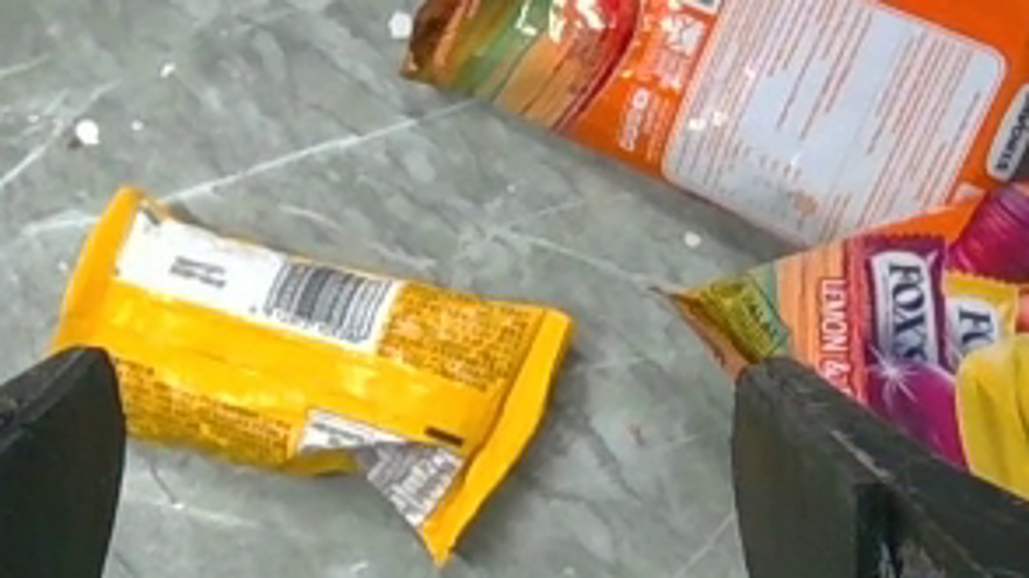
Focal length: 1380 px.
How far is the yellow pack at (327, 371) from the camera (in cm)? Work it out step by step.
Real size ≈ 12.7 cm
Edge pixels: (75, 274), (526, 448)
Size in the image = √((526 − 75)² + (448 − 274)²) = 483 px
Distance from the camera = focal length × real size ÷ size in the image = 1380 × 12.7 ÷ 483 = 36.3 cm
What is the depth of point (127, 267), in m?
0.36
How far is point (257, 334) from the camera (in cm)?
34.0
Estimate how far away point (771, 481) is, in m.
0.13
